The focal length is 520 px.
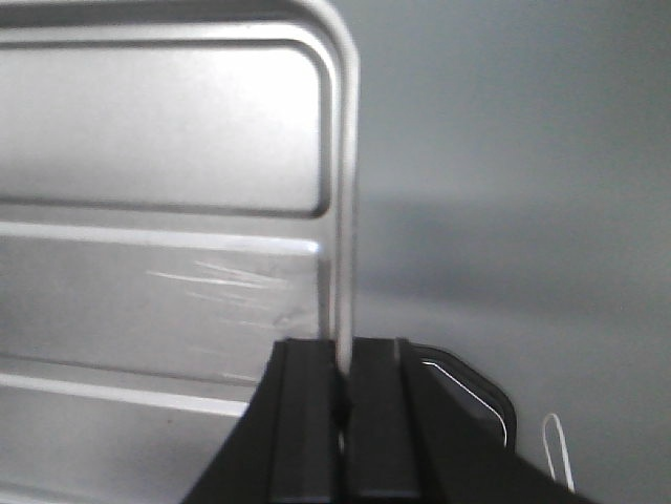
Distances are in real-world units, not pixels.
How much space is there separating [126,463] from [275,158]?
0.364 ft

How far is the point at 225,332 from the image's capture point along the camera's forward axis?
144 mm

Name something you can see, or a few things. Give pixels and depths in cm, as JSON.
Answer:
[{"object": "tray", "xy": [158, 210], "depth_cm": 13.9}]

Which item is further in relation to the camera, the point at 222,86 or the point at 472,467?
the point at 222,86

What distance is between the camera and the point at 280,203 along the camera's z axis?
13.1 cm

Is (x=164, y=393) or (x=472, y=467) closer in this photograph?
(x=472, y=467)

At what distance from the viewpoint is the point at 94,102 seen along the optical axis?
0.138 metres

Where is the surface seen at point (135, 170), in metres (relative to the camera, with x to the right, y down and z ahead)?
(-0.052, -0.017, 0.138)

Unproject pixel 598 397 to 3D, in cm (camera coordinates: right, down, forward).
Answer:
(49.1, 30.3, 97.7)

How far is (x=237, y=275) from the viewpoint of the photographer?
13.7 centimetres

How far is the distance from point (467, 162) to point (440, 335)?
33.9 centimetres

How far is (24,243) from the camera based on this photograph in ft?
0.489

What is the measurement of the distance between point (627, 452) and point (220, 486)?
3.757ft

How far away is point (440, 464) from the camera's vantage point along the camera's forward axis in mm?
71

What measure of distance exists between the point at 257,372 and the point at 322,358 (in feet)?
0.149

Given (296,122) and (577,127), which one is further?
(577,127)

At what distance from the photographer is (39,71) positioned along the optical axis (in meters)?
0.140

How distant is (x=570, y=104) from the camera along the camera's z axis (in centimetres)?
91.5
